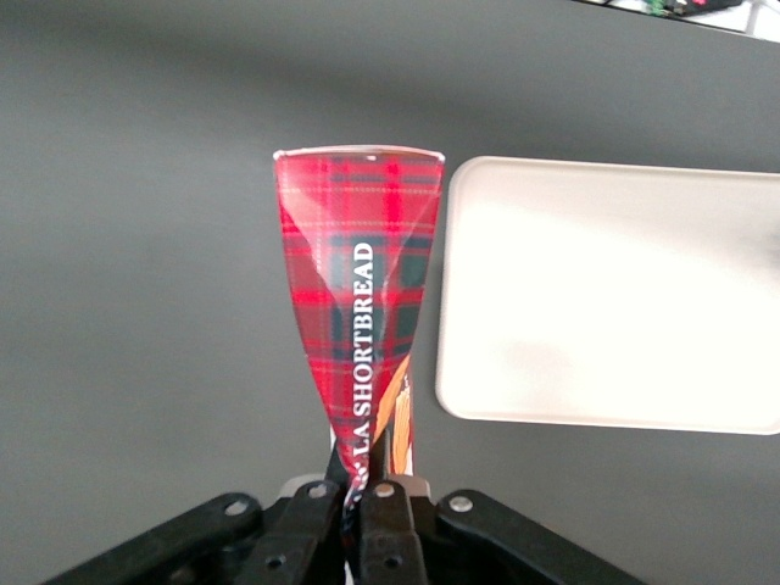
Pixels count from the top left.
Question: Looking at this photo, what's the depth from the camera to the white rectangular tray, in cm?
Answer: approx. 48.3 centimeters

